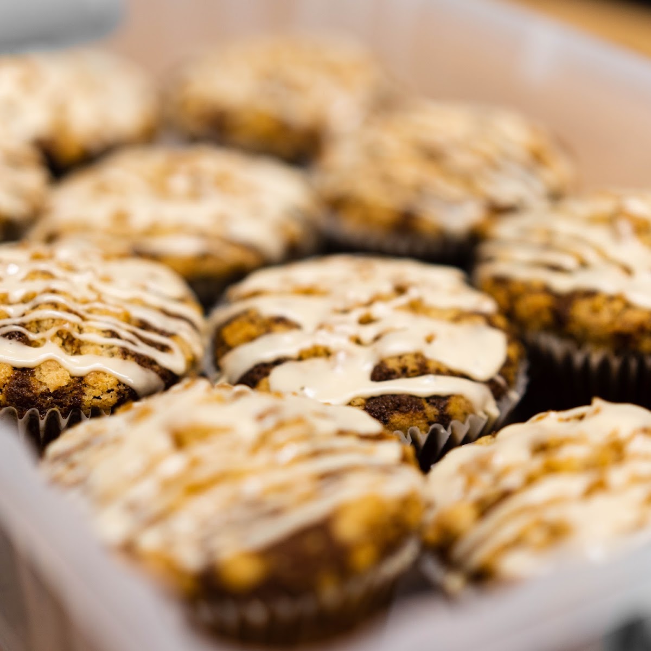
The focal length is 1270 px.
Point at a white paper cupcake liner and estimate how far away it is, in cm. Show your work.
Location: (308, 608)
Opposite edges: (202, 625), (415, 559)
Apparent size = √((415 − 202)² + (625 − 559)²) = 223 px
Physical size ≈ 4.2 cm
Distance = focal length × physical size / apparent size = 1270 × 4.2 / 223 = 23.9 cm
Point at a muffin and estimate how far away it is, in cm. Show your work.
Location: (251, 504)
Opposite edges: (48, 450), (415, 551)
Apparent size = √((415 − 48)² + (551 − 450)²) = 381 px
Physical size ≈ 7.3 cm
Distance = focal length × physical size / apparent size = 1270 × 7.3 / 381 = 24.3 cm
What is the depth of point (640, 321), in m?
0.337
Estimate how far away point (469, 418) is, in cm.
31.5
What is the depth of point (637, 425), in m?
0.278
